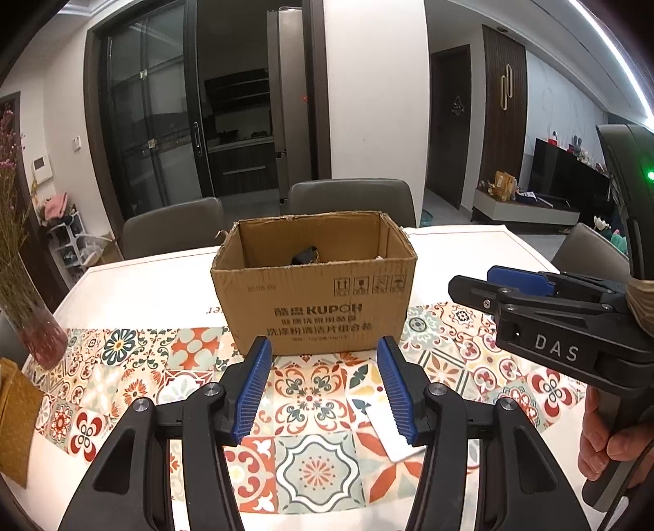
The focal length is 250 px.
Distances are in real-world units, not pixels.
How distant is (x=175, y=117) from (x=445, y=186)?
3.105 meters

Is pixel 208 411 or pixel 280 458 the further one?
pixel 280 458

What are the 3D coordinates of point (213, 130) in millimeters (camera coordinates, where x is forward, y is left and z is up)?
(2891, 1572, 2096)

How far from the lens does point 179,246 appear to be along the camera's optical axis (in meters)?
0.643

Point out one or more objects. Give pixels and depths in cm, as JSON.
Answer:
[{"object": "open cardboard box", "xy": [315, 294], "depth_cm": 27.6}, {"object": "patterned table", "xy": [131, 359], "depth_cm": 32.8}]

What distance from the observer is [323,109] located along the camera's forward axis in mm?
1110

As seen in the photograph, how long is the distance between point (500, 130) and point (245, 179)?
3.163 metres

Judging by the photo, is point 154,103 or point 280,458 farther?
point 154,103

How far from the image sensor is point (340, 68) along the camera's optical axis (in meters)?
0.972

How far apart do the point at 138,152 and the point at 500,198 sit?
305.2 cm

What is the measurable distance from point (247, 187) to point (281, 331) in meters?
3.243

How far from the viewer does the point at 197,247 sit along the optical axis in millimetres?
654

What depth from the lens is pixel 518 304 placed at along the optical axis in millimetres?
92

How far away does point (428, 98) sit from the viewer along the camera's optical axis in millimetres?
1079

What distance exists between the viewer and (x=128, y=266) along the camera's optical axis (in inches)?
22.98

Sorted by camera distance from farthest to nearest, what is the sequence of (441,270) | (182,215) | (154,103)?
(154,103)
(182,215)
(441,270)

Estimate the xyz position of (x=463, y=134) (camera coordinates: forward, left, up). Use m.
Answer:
(2.246, -1.623, 1.668)

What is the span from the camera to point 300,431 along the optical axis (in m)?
0.254
